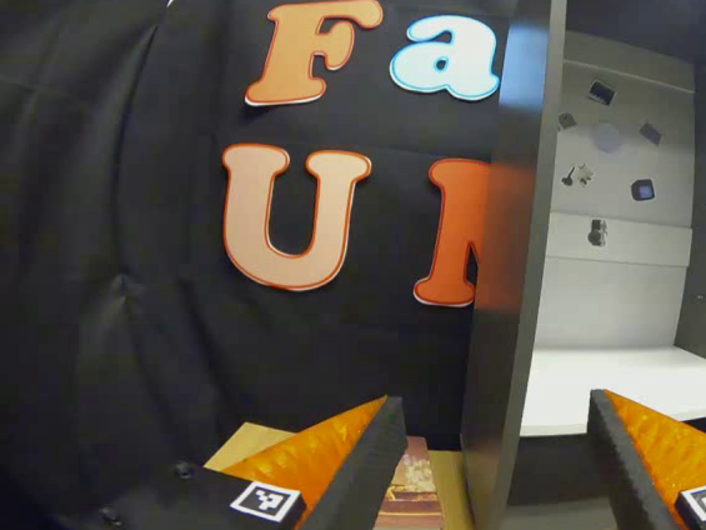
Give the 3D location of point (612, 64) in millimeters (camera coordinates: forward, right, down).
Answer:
(499, 426, -399)

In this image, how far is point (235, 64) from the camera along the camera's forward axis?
0.791m

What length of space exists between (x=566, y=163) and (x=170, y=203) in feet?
2.727

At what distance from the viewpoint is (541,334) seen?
1.892 feet

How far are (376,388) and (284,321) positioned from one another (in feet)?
0.799

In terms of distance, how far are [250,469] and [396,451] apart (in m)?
0.063

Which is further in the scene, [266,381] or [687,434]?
[266,381]

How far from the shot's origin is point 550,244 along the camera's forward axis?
54.5cm

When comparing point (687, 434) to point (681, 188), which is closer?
point (687, 434)

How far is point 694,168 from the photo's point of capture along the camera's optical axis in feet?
1.570

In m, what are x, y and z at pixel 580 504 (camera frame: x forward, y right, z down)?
(0.398, 0.264, 0.397)

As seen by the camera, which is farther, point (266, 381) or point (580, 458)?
point (266, 381)

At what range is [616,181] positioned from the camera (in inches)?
20.31

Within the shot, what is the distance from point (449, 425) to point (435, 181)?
1.904 feet

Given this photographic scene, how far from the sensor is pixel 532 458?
1.774ft

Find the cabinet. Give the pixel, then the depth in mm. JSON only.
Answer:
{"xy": [524, 265], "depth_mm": 323}

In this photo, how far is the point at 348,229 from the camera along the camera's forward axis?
766mm

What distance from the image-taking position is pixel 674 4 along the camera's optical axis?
0.980ft
